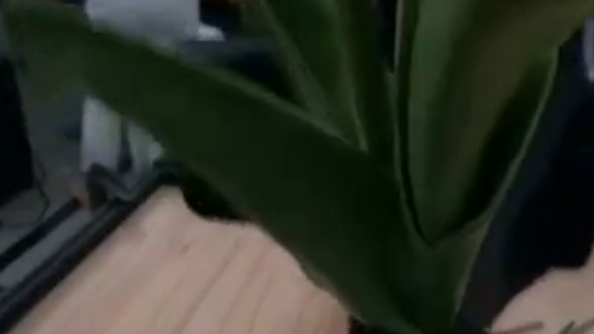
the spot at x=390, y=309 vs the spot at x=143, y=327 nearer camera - the spot at x=390, y=309
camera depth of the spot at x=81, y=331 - 52.2 cm
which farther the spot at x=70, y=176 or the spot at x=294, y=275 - the spot at x=70, y=176
